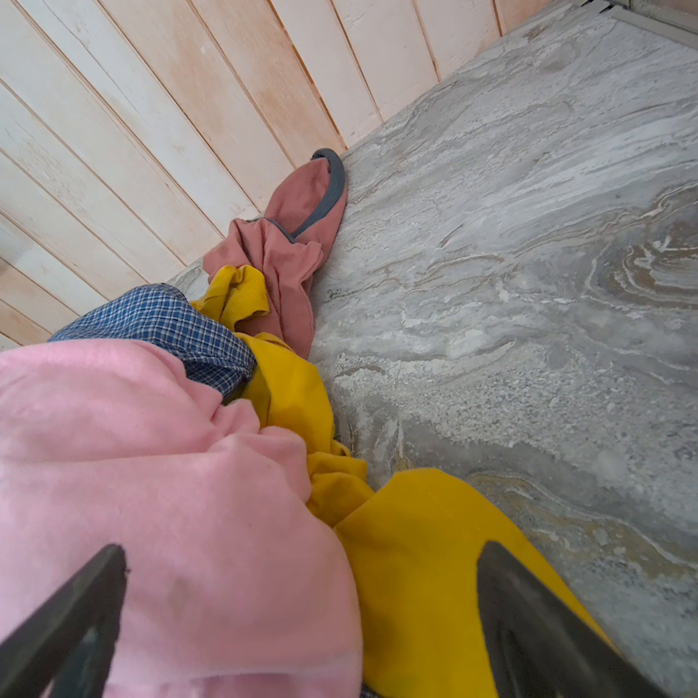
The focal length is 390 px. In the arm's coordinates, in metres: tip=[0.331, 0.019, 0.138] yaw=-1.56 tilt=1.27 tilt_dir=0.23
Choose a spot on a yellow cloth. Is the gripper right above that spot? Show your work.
Yellow cloth: pixel (413, 531)
Where the gripper would land: (443, 624)
Gap right in the image ~ -0.004 m
Gap up in the image ~ 0.033 m
Image right, in the arm's axes = (cos(yaw), sin(yaw)) = (cos(-1.56), sin(-1.56)) = (0.011, -1.000)
Image up, in the arm's axes = (-sin(yaw), cos(yaw)) = (1.000, 0.011)
Move = gap right * image right + gap up * image up = -0.004 * (0.011, -1.000) + 0.033 * (1.000, 0.011) = (0.033, 0.004) m
Target = tip + move = (0.331, 0.019) + (0.033, 0.004) = (0.364, 0.023) m
Distance to move = sqrt(0.033**2 + 0.004**2) = 0.033 m
Lined up (within 0.02 m)? 0.033 >= 0.02, so no
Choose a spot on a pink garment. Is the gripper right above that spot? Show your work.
Pink garment: pixel (68, 449)
Where the gripper would land: (443, 624)
Gap right in the image ~ -0.090 m
Gap up in the image ~ 0.047 m
Image right, in the arm's axes = (cos(yaw), sin(yaw)) = (cos(-1.56), sin(-1.56)) = (0.011, -1.000)
Image up, in the arm's axes = (-sin(yaw), cos(yaw)) = (1.000, 0.011)
Move = gap right * image right + gap up * image up = -0.090 * (0.011, -1.000) + 0.047 * (1.000, 0.011) = (0.046, 0.091) m
Target = tip + move = (0.331, 0.019) + (0.046, 0.091) = (0.377, 0.110) m
Distance to move = sqrt(0.046**2 + 0.091**2) = 0.102 m
Lined up (within 0.02 m)? 0.102 >= 0.02, so no
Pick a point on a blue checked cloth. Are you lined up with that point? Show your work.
Blue checked cloth: pixel (153, 316)
Where the gripper would land: (443, 624)
Gap right in the image ~ -0.103 m
Gap up in the image ~ 0.143 m
Image right, in the arm's axes = (cos(yaw), sin(yaw)) = (cos(-1.56), sin(-1.56)) = (0.011, -1.000)
Image up, in the arm's axes = (-sin(yaw), cos(yaw)) = (1.000, 0.011)
Move = gap right * image right + gap up * image up = -0.103 * (0.011, -1.000) + 0.143 * (1.000, 0.011) = (0.142, 0.105) m
Target = tip + move = (0.331, 0.019) + (0.142, 0.105) = (0.473, 0.124) m
Distance to move = sqrt(0.142**2 + 0.105**2) = 0.177 m
Lined up (within 0.02 m)? 0.177 >= 0.02, so no
